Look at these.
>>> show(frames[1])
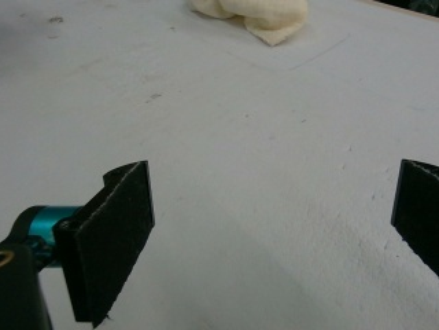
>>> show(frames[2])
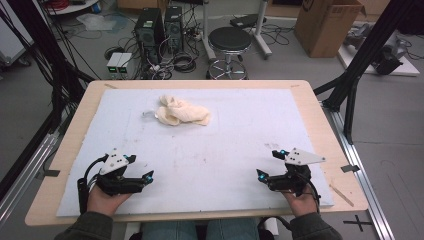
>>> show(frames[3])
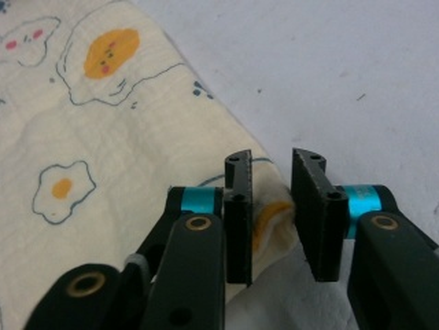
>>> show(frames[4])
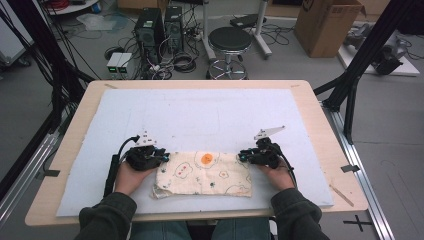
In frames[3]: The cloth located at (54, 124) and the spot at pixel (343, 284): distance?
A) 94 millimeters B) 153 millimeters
B) 153 millimeters
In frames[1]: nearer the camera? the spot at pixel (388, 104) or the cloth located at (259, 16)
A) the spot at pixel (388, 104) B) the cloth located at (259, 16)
A) the spot at pixel (388, 104)
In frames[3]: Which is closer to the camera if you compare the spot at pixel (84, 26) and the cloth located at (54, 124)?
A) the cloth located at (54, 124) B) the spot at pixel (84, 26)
A) the cloth located at (54, 124)
